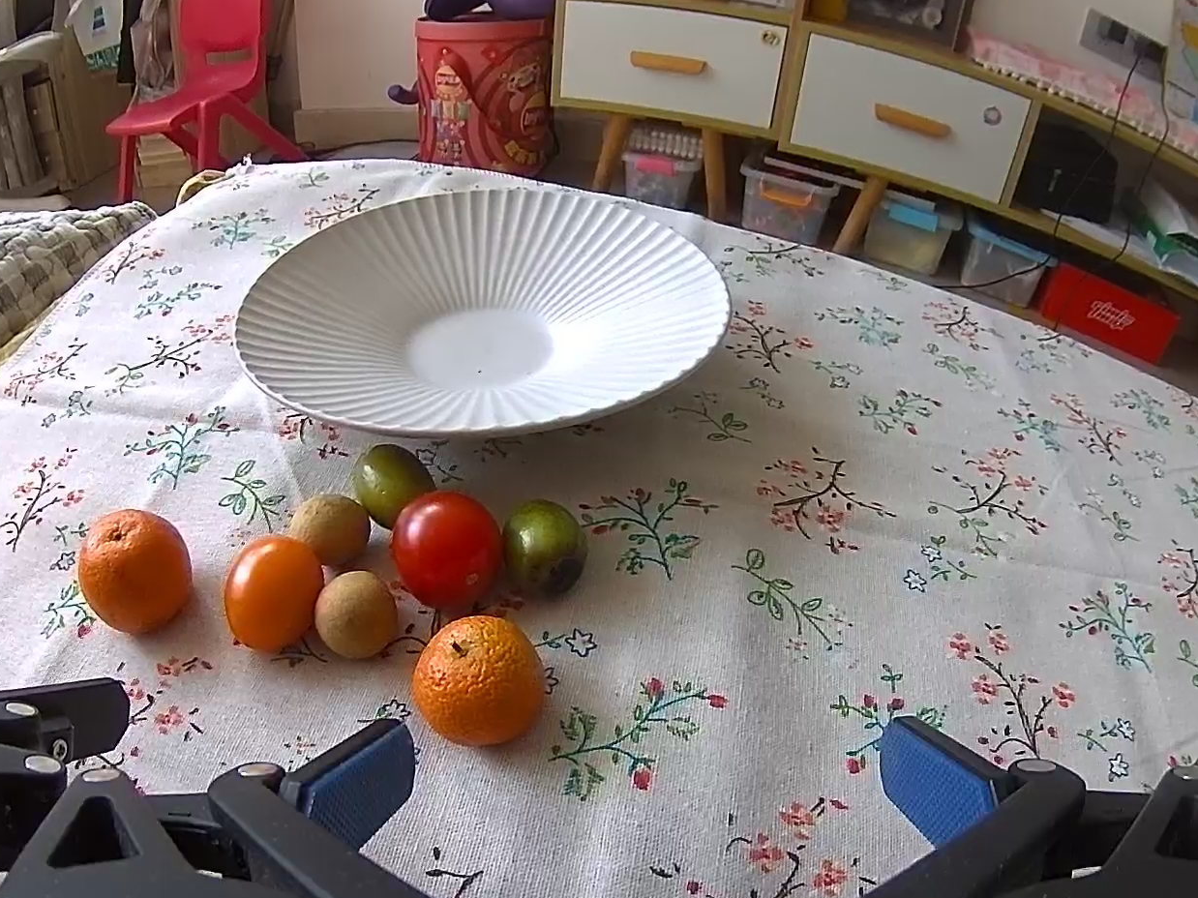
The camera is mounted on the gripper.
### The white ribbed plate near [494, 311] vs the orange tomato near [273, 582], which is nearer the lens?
The orange tomato is nearer the lens.

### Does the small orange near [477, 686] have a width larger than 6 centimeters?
No.

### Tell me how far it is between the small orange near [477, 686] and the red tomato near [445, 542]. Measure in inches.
Somewhere around 2.0 inches.

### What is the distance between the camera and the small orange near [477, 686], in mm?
Estimated at 180 millimeters.

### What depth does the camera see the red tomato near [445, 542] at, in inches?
Maybe 8.2 inches.

